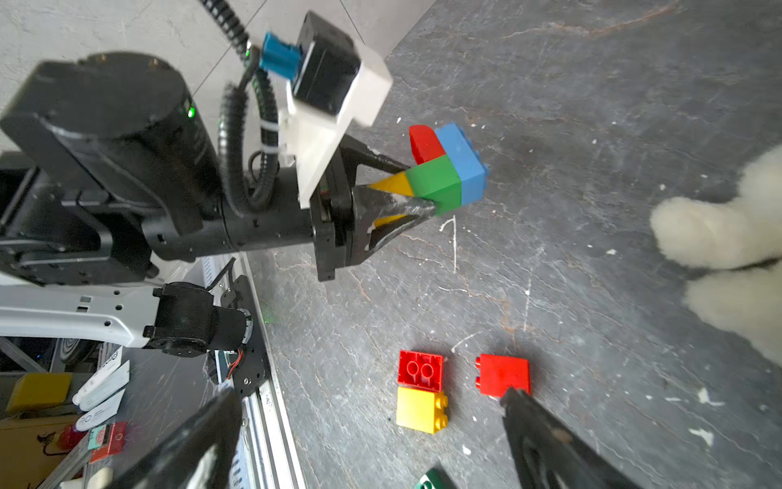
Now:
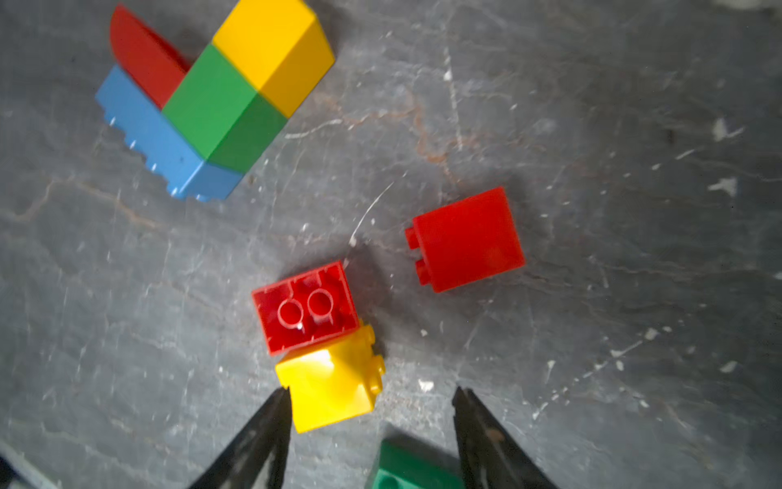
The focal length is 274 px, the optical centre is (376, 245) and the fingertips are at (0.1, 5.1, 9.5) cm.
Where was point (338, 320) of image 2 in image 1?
[431, 383]
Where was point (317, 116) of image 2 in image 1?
[456, 284]
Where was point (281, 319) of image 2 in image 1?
[407, 368]
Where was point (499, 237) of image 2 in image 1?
[525, 388]
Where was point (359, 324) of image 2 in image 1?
[441, 391]
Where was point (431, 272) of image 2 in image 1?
[485, 387]
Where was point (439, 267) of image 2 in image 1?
[491, 387]
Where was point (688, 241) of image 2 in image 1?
[667, 458]
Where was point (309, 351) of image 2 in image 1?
[414, 389]
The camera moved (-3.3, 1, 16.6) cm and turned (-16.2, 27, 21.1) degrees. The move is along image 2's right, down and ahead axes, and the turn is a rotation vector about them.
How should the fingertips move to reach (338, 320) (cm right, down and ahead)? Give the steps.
Match in image 1: (431, 383)
Lens distortion: small, but non-square pixels can throw off triangulation
Depth by eye ≈ 13.6 cm
Right of the camera ≈ -1.9 cm
Down from the camera ≈ 3.5 cm
Offset = (right, down, depth) − fingertips = (-1.9, 3.5, 13.6) − (0.1, 5.1, 9.5) = (-2.0, -1.6, 4.1) cm
Between the fingers? no
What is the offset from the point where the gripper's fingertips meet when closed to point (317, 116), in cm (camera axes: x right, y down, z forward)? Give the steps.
Match in image 1: (456, 284)
Lens distortion: small, but non-square pixels can throw off triangulation
Depth by eye ≈ 14.9 cm
Right of the camera ≈ -3.2 cm
Down from the camera ≈ -6.5 cm
Offset = (right, down, depth) − fingertips = (-3.2, -6.5, 14.9) − (0.1, 5.1, 9.5) = (-3.3, -11.6, 5.4) cm
Between the fingers? no
